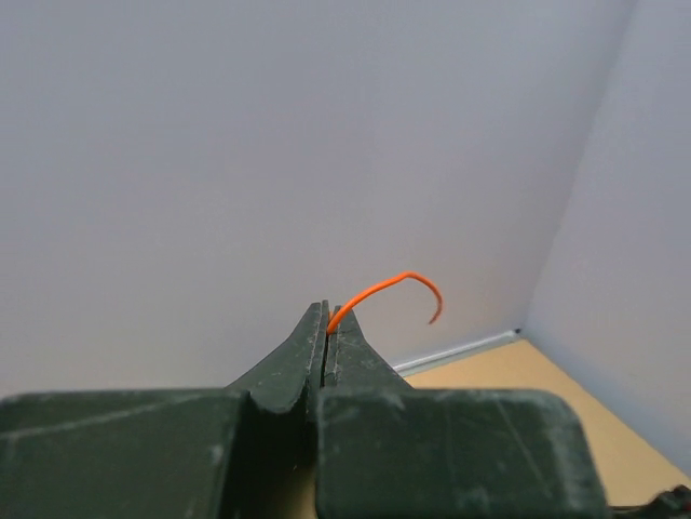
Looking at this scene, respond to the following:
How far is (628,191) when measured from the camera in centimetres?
75.8

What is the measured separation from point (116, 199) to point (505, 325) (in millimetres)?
872

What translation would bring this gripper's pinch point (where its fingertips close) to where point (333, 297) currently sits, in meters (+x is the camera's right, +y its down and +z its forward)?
(-0.021, 0.039, 0.579)

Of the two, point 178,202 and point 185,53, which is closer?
point 185,53

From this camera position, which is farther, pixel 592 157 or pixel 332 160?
pixel 592 157

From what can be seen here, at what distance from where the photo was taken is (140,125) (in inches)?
18.44

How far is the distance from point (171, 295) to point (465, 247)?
1.736ft

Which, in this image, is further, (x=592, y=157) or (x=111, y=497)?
(x=592, y=157)

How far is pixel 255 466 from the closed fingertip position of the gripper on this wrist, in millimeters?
104

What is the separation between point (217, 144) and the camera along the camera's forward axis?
20.26 inches

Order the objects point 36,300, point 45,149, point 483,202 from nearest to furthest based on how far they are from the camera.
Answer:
point 45,149 < point 36,300 < point 483,202

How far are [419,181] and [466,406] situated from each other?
671mm

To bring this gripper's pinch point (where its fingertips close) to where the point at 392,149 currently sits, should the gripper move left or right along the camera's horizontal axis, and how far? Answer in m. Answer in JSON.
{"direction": "right", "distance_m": 0.071}

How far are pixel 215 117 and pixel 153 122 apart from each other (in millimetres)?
68

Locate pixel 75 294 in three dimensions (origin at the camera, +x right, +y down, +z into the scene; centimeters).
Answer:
(-34.9, 3.7, 53.3)

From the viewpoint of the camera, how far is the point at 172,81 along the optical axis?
1.506 ft

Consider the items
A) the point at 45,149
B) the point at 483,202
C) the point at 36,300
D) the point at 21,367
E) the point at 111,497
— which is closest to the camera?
the point at 111,497

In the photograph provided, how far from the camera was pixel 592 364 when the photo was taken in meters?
0.886

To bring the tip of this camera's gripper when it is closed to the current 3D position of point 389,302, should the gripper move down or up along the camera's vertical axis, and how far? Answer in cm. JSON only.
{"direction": "down", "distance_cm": 5.3}

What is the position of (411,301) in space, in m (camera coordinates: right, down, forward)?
(0.123, 0.069, 0.825)

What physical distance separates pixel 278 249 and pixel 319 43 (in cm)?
28.2

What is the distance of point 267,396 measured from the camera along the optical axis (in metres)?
0.071

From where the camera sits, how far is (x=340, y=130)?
57.6 centimetres

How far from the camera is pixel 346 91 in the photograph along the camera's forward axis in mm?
551

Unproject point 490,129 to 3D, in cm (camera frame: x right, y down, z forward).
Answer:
(23.3, -22.3, 68.9)

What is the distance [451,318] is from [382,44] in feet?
1.873

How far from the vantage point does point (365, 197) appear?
650 mm
